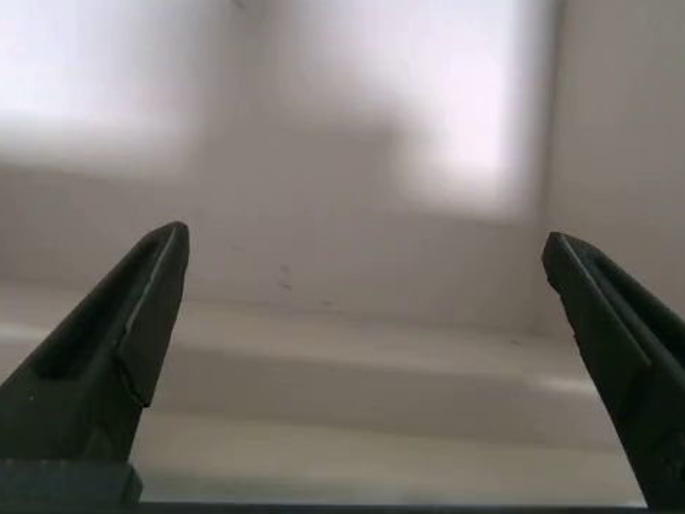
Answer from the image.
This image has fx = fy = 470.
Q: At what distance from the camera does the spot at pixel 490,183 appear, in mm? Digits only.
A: 278
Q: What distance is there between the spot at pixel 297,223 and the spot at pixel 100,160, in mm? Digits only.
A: 120
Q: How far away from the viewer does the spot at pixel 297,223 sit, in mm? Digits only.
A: 280
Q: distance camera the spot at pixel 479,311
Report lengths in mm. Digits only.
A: 285
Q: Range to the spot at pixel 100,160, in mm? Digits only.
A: 270
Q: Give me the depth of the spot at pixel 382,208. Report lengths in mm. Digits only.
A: 279
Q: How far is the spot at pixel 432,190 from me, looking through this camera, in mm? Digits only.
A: 278
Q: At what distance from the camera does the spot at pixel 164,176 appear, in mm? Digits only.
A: 273
